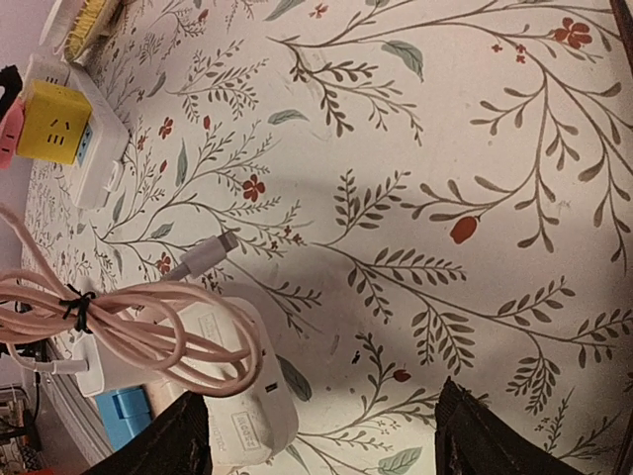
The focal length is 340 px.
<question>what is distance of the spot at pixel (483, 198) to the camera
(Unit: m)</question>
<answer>0.110 metres</answer>
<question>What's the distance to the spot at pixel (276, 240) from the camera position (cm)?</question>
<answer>15.6 centimetres</answer>
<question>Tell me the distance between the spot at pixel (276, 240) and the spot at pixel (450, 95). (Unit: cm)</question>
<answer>9.9 centimetres</answer>
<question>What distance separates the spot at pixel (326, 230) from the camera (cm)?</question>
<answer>14.2 centimetres</answer>
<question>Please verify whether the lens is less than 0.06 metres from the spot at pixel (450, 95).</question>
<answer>no</answer>
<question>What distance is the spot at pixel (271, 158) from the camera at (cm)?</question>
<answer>16.1 centimetres</answer>
